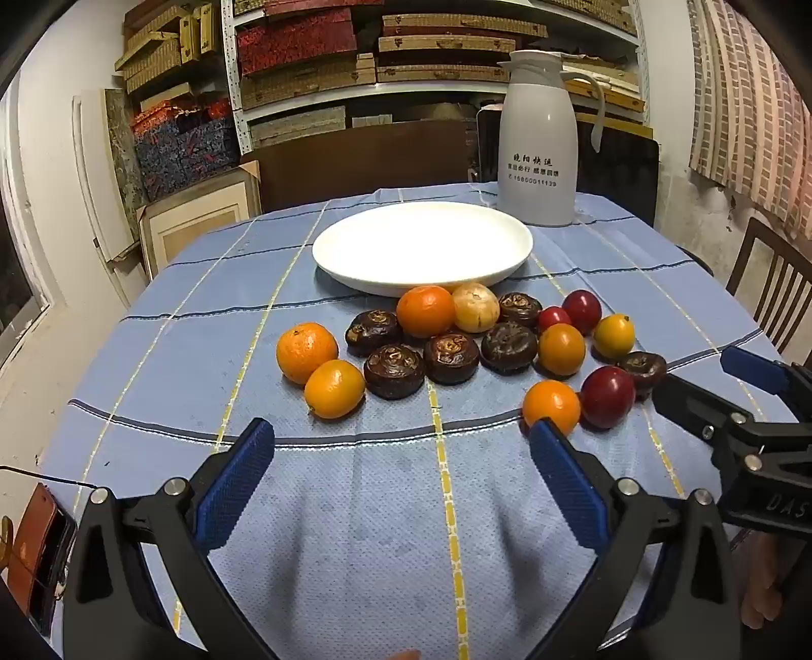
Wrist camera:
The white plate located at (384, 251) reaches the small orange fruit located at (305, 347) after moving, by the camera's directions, 0.046 m left, 0.115 m down and 0.177 m back.
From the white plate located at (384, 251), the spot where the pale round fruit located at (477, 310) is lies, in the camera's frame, 0.080 m right, 0.087 m down and 0.150 m back.
